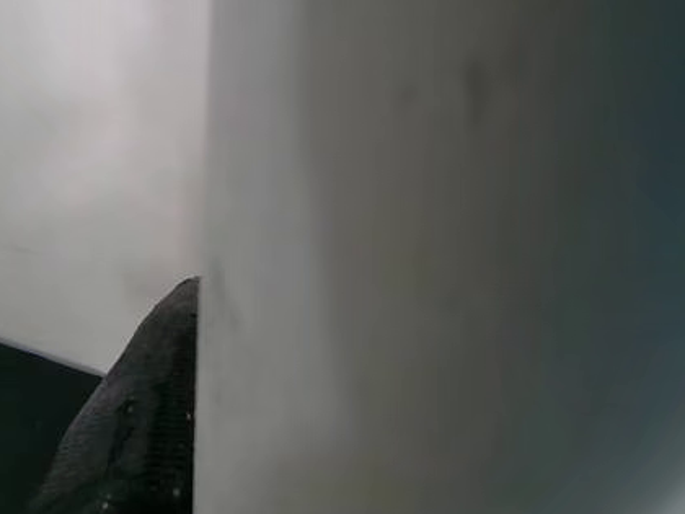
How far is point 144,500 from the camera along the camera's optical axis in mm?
63

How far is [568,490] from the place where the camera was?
0.09m

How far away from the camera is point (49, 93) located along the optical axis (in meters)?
0.35

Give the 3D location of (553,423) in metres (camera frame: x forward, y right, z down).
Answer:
(0.119, 0.036, 0.028)

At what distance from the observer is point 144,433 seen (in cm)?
6.7

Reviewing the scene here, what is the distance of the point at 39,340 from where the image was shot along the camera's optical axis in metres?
0.45

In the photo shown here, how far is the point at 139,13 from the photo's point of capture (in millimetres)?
317

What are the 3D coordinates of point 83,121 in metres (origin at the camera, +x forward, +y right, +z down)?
(0.355, -0.142, -0.075)

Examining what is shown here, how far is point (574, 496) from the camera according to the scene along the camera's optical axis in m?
0.09

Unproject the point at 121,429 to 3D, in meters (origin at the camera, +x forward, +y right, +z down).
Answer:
(0.067, -0.022, 0.018)

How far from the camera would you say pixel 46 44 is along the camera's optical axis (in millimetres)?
336

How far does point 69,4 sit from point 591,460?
320 millimetres

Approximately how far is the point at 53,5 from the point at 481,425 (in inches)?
12.26

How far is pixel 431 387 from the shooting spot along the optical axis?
0.411 feet
